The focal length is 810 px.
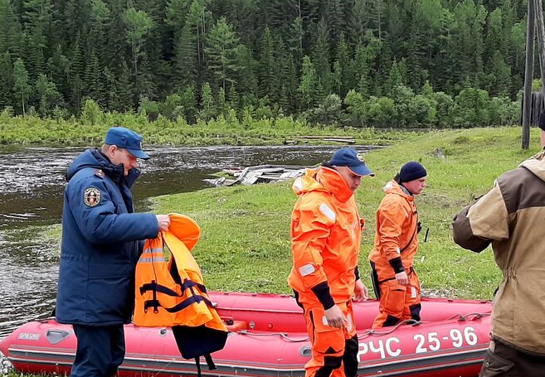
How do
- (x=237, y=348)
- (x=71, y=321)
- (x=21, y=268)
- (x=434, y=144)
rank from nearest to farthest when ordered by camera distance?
(x=71, y=321)
(x=237, y=348)
(x=21, y=268)
(x=434, y=144)

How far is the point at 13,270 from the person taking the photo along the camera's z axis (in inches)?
697

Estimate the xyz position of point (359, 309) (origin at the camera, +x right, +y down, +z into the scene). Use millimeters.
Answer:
(1091, 1515, 10046)

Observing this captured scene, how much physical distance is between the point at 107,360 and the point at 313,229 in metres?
1.84

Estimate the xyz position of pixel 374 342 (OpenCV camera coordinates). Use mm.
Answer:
(1080, 1631, 8477)

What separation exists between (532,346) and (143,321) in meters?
3.19

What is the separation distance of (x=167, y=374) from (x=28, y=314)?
222 inches

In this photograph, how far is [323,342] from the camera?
19.7 feet

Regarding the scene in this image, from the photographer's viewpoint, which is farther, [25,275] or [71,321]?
[25,275]

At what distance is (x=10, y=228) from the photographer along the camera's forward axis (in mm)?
23660

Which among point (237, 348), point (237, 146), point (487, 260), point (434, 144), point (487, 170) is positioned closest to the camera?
point (237, 348)

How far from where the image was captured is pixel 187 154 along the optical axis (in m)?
56.0

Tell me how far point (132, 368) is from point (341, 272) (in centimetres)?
398

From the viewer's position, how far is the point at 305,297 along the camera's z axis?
19.8ft

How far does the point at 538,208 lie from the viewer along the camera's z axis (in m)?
3.94

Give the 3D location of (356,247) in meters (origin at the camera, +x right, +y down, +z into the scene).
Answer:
(0.66, 0.46, 6.34)

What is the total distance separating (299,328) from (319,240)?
3.94m

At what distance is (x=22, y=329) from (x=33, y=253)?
9802 millimetres

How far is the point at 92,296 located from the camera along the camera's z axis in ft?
19.8

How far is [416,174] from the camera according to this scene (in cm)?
906

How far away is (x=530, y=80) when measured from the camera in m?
30.7

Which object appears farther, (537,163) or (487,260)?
(487,260)
